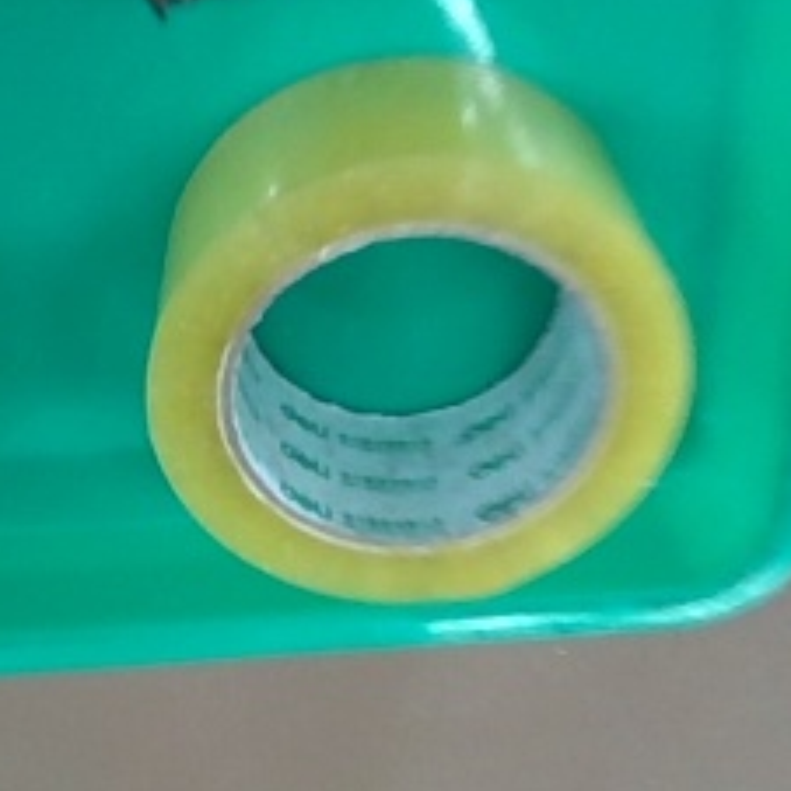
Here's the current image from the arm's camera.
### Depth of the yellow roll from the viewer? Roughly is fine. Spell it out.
Three hundred ten millimetres.

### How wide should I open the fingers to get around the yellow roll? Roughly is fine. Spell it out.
One hundred five millimetres.

